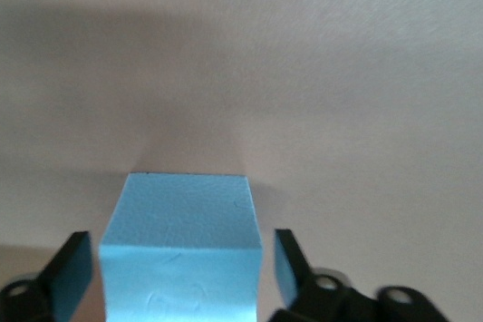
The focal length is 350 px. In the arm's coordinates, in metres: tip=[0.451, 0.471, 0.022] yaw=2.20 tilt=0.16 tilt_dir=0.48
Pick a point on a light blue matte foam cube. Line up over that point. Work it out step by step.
Light blue matte foam cube: at (180, 248)
Going straight down, the gripper lands at: (183, 239)
Offset right in the image ≈ 0.002 m
Offset up in the image ≈ 0.022 m (as if seen from straight overhead; perspective puts the point's pixel below the landing spot)
Image right, in the arm's axes = (cos(yaw), sin(yaw)) = (cos(2.20), sin(2.20)) = (-0.589, 0.808)
Image up, in the arm's axes = (-sin(yaw), cos(yaw)) = (-0.808, -0.589)
Move = offset right × image right + offset up × image up = 0.002 × (-0.589, 0.808) + 0.022 × (-0.808, -0.589) = (-0.019, -0.011) m
Target = tip + move = (0.451, 0.471) + (-0.019, -0.011) = (0.432, 0.460) m
Distance to move = √((-0.019)² + (-0.011)²) = 0.022 m
Lined up before moving (within 0.02 m)? 0.022 ≥ 0.02, so no
